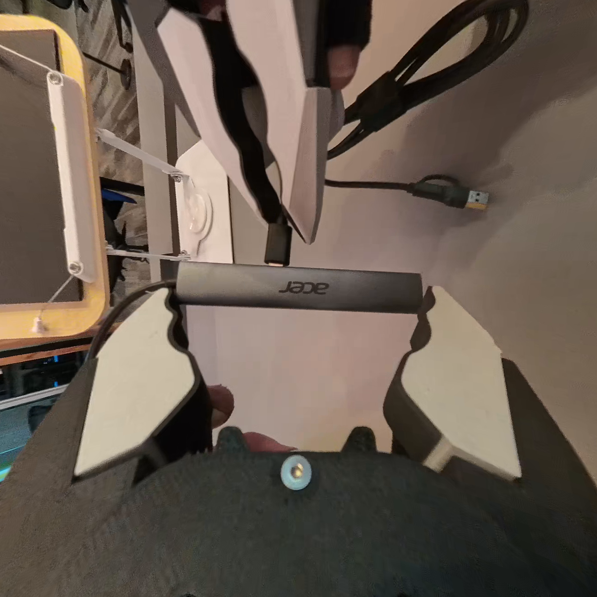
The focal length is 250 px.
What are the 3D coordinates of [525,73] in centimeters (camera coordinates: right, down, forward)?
(14.1, -14.0, 15.6)

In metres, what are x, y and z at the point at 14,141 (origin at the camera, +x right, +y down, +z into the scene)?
(-0.300, -0.166, 0.264)

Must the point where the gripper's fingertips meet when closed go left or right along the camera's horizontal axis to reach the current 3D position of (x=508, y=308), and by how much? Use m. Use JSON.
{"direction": "right", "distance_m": 0.144}

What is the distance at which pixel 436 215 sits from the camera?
19.6 centimetres

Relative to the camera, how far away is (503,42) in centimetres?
14.8

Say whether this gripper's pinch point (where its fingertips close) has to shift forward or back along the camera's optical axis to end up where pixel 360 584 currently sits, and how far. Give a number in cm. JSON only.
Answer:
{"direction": "back", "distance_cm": 10.6}

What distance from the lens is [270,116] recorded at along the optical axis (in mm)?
98

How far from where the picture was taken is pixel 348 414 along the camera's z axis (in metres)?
0.267

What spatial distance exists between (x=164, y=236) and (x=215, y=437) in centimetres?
42.4

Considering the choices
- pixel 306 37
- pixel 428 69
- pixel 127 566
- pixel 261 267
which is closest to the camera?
pixel 127 566

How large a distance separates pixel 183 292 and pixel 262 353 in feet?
0.819

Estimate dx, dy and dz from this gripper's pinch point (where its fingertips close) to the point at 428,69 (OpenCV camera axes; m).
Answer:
(0.098, -0.163, 0.047)

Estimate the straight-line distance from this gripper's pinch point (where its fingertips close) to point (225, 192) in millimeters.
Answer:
292

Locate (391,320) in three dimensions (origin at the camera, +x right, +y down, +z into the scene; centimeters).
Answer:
(8.5, 2.0, 22.7)

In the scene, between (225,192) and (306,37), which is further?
(225,192)

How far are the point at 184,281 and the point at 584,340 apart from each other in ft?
0.753

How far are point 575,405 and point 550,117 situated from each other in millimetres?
177

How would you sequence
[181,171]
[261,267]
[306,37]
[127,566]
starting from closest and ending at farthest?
[127,566] < [306,37] < [261,267] < [181,171]

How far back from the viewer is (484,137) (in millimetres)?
172

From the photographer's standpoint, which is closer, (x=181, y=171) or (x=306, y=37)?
(x=306, y=37)

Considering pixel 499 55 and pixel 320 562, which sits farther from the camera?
pixel 499 55

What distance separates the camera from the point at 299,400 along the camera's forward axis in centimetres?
31.3

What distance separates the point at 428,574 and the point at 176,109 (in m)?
0.614

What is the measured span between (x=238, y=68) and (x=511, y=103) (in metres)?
0.174

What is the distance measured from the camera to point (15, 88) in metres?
0.262

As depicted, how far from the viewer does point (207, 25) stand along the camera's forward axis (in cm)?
9.4

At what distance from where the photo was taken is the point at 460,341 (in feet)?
0.277
